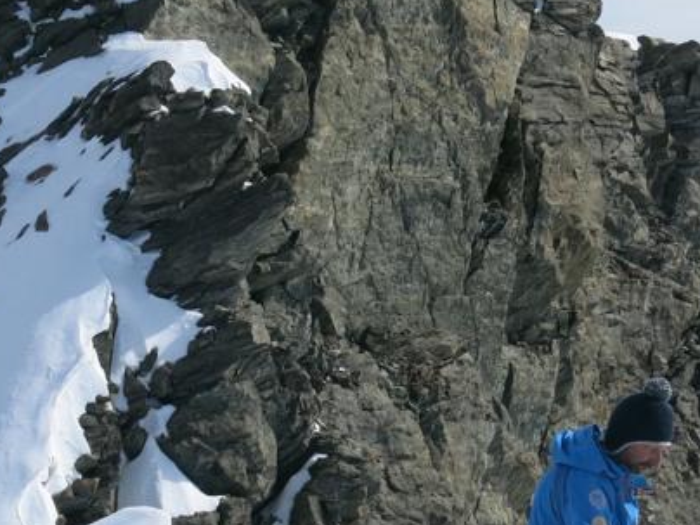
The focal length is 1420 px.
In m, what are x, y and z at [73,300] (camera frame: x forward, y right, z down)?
(27.24, -5.29, 0.73)

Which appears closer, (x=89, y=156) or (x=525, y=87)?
(x=89, y=156)

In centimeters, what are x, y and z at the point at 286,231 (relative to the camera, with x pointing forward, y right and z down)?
(3123, -139, -68)

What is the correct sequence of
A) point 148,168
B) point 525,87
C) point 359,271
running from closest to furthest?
1. point 148,168
2. point 359,271
3. point 525,87

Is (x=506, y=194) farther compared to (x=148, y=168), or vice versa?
(x=506, y=194)

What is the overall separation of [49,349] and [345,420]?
26.8 feet

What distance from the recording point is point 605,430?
34.0 ft

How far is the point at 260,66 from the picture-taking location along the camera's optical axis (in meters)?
33.6

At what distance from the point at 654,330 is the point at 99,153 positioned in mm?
21369

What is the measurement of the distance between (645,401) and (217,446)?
18.6 meters

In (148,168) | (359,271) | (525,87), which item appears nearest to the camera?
(148,168)

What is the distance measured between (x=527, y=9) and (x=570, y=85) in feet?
8.59

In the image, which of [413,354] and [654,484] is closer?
[413,354]

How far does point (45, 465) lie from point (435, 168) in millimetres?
15882

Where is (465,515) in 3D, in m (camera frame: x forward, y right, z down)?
(34.30, 2.80, 6.15)

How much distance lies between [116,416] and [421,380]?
34.4 feet

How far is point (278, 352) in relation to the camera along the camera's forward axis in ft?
98.8

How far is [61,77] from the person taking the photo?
34.1 metres

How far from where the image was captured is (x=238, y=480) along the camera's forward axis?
28.0 metres

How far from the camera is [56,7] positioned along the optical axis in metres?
35.8

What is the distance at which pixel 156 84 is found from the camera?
99.2 feet

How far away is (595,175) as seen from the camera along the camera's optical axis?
42531 millimetres

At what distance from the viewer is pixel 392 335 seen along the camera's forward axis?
34870 millimetres
